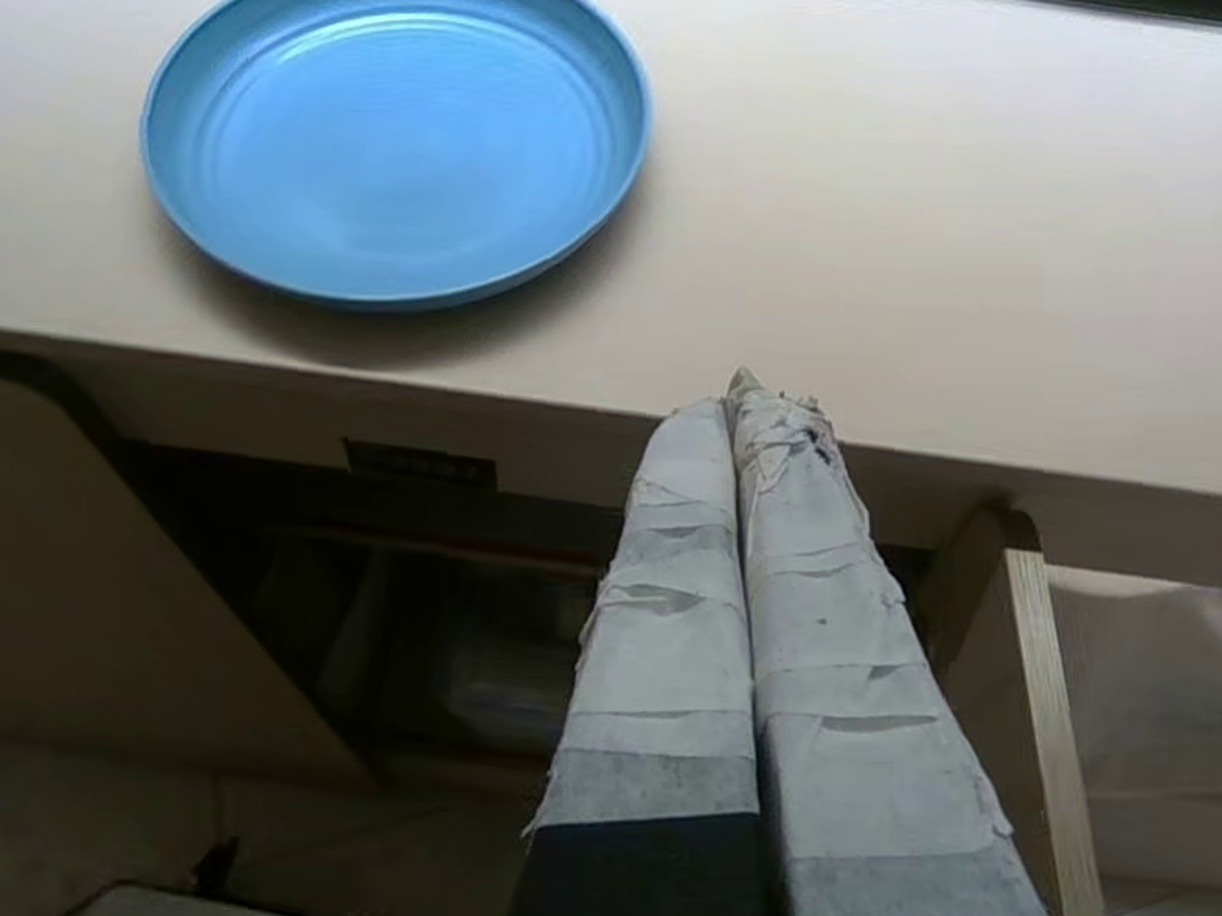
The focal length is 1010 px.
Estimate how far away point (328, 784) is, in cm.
121.5
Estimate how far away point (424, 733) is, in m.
1.103
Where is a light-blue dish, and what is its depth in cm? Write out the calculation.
Position in the image: (401, 112)
Edge pixels: (142, 130), (646, 130)
Span in pixels = 646 - 142 = 504 px
True span ≈ 19.5 cm
Depth = focal length * true span / span in pixels = 1010 * 19.5 / 504 = 39.1 cm
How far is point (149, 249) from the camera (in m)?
0.385
